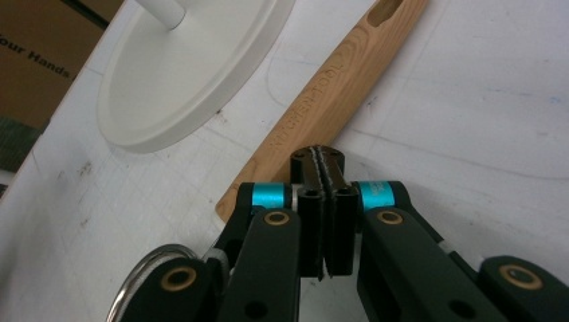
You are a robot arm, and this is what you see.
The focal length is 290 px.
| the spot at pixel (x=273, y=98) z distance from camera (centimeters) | 14.4 |
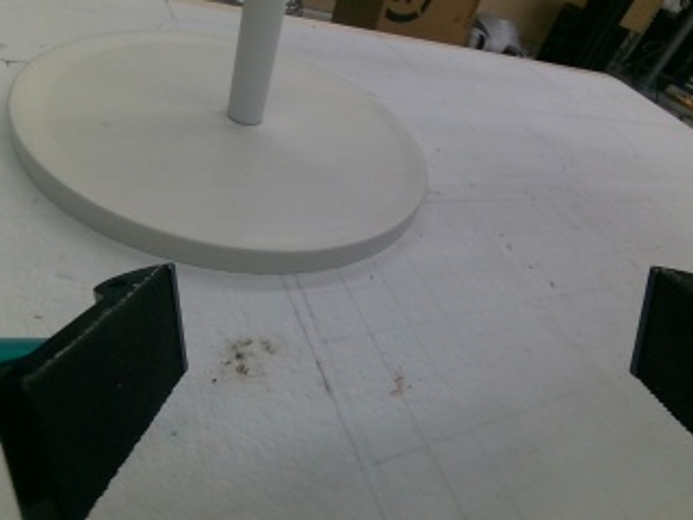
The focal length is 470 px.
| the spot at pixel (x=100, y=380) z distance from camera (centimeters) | 6.7 |
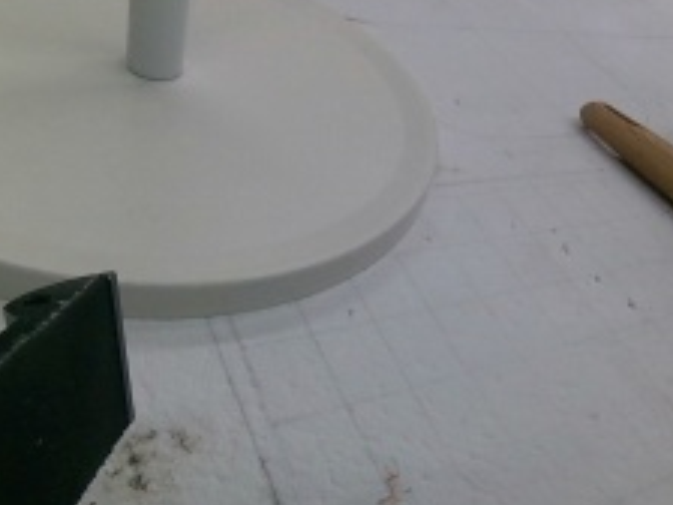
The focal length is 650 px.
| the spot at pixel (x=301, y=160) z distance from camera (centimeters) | 22.6 |
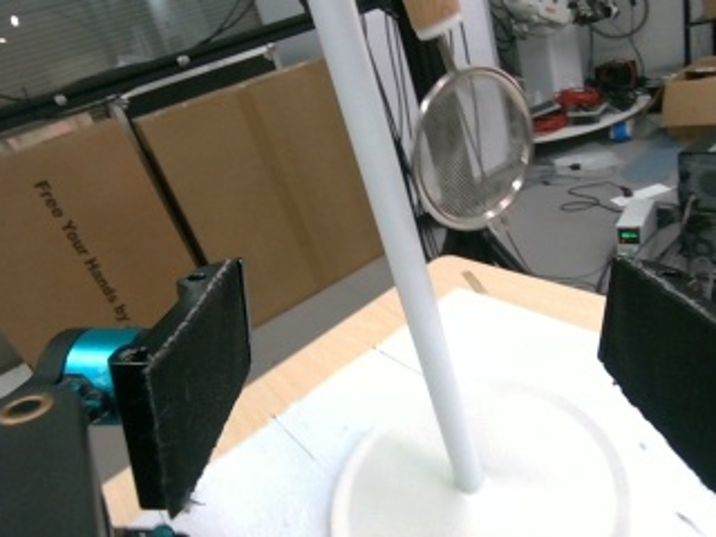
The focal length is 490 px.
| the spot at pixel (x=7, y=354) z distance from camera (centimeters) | 229.4 |
